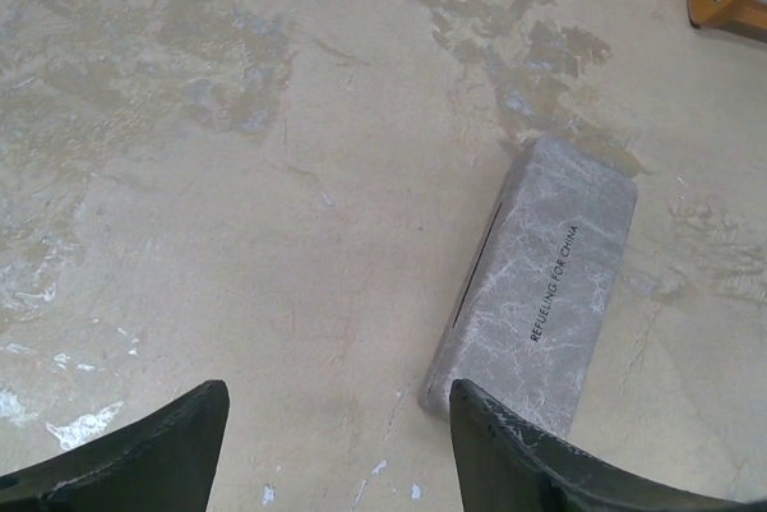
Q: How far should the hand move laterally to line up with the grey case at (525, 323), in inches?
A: 3.3 inches right
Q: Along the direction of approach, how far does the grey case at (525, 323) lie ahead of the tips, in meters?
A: Roughly 0.072 meters
